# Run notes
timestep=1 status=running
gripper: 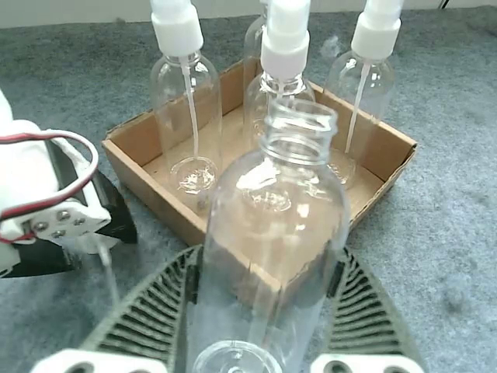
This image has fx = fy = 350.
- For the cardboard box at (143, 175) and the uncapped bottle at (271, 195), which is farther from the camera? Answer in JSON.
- {"result": "cardboard box"}
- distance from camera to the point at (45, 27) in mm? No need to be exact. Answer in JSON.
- {"result_mm": 388}
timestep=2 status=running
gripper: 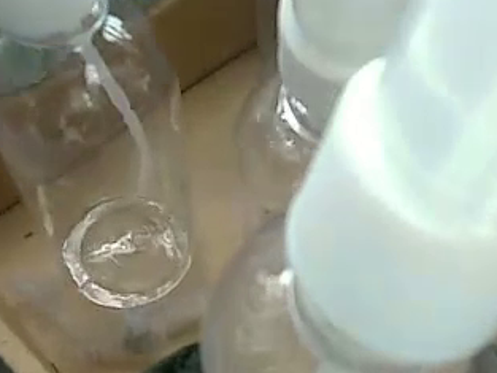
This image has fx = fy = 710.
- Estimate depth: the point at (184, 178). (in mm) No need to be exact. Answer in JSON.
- {"result_mm": 184}
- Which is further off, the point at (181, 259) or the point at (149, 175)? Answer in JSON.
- {"result": "point at (181, 259)"}
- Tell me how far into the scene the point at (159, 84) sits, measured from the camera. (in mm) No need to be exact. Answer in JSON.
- {"result_mm": 148}
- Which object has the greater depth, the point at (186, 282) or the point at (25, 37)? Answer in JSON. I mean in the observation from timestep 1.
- {"result": "point at (25, 37)"}
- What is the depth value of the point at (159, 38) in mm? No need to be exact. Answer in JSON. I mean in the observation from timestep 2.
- {"result_mm": 228}
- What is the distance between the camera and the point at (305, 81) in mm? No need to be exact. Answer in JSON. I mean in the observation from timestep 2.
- {"result_mm": 105}
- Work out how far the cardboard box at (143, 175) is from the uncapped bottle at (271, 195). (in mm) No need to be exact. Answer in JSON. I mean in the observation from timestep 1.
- {"result_mm": 131}
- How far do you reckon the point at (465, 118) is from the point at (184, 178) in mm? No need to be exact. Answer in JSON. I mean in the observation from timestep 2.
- {"result_mm": 134}
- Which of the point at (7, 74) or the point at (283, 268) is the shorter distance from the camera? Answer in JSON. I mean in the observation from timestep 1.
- {"result": "point at (283, 268)"}
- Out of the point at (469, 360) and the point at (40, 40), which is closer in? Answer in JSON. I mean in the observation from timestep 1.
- {"result": "point at (469, 360)"}
